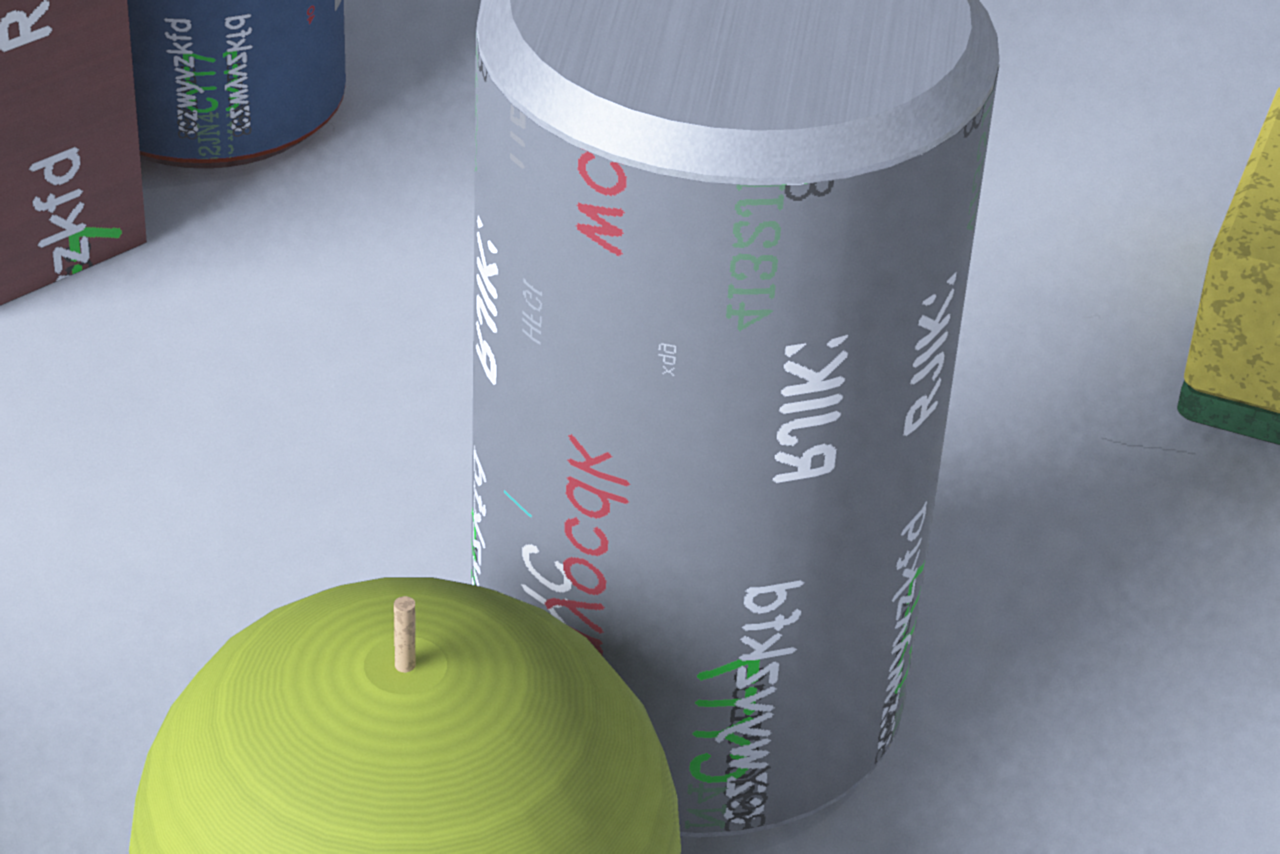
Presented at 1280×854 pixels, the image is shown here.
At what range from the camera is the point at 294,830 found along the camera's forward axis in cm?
32.7

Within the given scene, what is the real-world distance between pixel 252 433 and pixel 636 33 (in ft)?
0.497

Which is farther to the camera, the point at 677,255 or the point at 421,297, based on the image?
the point at 421,297

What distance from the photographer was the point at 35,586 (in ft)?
1.445

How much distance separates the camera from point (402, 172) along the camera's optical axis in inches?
20.99

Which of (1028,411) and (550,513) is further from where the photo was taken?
(1028,411)

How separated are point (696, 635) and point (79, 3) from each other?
0.564ft

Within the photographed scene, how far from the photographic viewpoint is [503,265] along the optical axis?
35.7 cm

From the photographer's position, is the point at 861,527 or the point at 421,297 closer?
the point at 861,527

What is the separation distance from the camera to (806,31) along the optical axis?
0.346 m

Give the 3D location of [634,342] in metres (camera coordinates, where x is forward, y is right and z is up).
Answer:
(0.346, -0.001, 0.010)

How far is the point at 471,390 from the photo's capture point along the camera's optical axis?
1.585 ft

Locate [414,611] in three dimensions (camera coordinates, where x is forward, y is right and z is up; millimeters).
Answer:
(333, -27, -22)

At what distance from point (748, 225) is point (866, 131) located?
0.059 feet

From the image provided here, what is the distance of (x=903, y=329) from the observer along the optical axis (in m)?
0.353

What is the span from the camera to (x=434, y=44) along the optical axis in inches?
22.40

